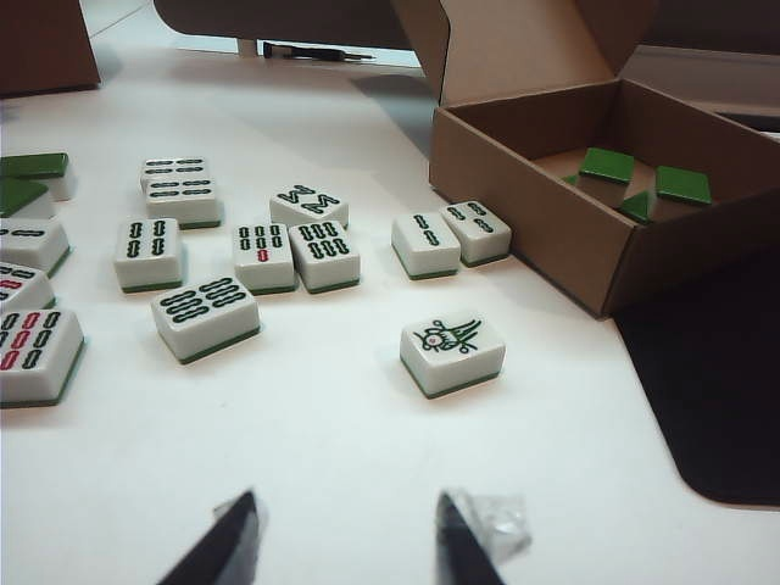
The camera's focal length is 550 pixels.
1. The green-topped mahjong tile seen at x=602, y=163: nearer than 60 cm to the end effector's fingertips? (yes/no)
Yes.
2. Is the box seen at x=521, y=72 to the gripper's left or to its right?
Right.
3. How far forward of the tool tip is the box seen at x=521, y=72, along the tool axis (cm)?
43.2 cm.
